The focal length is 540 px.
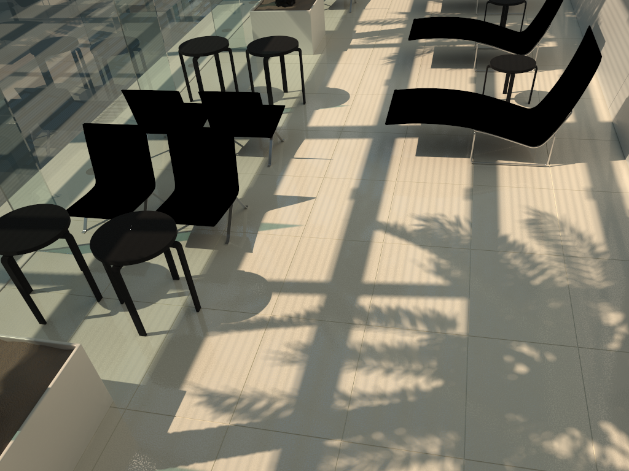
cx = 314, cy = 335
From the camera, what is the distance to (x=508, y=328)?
4.31m

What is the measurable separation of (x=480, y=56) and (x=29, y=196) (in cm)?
686

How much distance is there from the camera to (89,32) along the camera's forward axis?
594cm

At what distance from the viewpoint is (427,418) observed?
3770mm

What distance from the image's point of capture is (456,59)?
27.0 feet

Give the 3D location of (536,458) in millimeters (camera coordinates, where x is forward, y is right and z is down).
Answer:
(3499, 1451, 808)

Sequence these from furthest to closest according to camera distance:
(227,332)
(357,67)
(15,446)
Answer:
1. (357,67)
2. (227,332)
3. (15,446)

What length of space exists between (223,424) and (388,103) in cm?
540

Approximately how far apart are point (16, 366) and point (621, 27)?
8136 millimetres

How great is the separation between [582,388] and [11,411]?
383 centimetres

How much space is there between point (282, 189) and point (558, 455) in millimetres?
3987

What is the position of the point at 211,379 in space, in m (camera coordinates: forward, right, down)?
(4.16, -0.80, 0.34)

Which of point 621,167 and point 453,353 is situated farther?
point 621,167

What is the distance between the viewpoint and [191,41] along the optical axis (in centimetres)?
734

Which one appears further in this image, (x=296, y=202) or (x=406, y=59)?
(x=406, y=59)

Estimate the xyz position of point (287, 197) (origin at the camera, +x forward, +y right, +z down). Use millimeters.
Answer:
(5869, -293, -1506)

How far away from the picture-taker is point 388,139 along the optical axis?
6.62 m

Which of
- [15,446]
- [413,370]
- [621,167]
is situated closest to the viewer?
[15,446]

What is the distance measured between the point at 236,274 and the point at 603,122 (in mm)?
4952

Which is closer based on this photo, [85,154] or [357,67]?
[85,154]

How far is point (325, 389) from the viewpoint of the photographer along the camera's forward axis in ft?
13.2

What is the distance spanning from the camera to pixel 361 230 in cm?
536

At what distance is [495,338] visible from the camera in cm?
425
